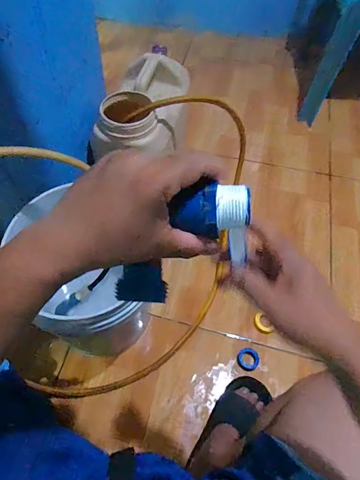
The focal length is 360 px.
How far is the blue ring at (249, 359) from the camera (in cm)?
81.1
